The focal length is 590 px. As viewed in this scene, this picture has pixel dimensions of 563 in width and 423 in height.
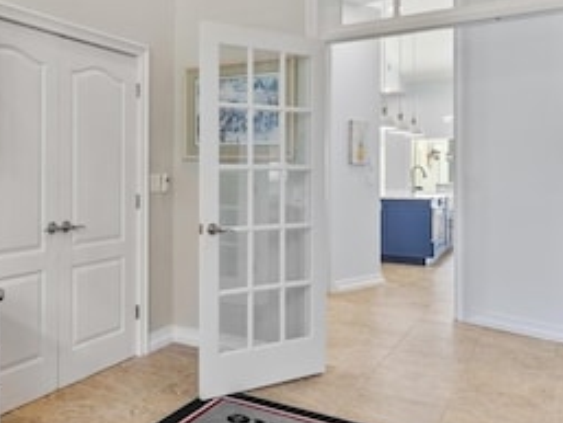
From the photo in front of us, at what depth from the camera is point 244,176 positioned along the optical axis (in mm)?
3417

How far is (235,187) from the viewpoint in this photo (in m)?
3.41

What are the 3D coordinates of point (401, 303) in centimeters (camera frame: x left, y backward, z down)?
(-106, -613, 86)

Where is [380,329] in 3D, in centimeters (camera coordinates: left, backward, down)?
(-72, -513, 94)

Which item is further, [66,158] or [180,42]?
[180,42]

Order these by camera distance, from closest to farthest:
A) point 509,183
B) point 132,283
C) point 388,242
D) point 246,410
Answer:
point 246,410
point 132,283
point 509,183
point 388,242

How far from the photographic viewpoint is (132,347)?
13.0 ft

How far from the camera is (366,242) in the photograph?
7.03 metres

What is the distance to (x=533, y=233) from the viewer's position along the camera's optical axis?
5.10 metres

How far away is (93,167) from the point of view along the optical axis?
11.5 feet

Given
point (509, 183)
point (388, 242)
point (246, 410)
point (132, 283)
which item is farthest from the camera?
point (388, 242)

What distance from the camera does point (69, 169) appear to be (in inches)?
130

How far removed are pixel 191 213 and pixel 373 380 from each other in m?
1.61

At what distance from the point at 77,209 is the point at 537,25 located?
377cm

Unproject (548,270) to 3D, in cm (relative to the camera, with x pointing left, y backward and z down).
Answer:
(-191, -506, 42)

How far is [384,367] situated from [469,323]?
1.48m

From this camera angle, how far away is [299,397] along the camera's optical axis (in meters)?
3.53

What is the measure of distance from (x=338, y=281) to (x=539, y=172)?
2.33 metres

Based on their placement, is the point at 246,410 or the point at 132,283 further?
the point at 132,283

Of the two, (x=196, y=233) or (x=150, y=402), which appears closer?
(x=150, y=402)

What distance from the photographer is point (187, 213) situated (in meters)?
4.32

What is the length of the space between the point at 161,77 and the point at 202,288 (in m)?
1.71

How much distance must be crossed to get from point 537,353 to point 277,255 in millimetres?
2156
